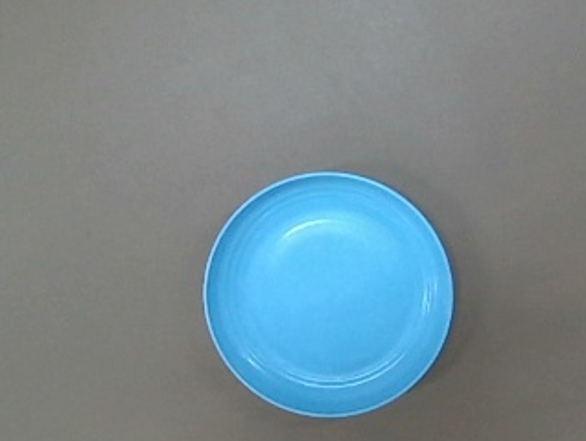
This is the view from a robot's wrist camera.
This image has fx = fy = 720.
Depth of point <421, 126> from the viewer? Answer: 56.5 cm
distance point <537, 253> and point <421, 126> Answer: 14.0 cm
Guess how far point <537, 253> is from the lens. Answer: 56.4 cm
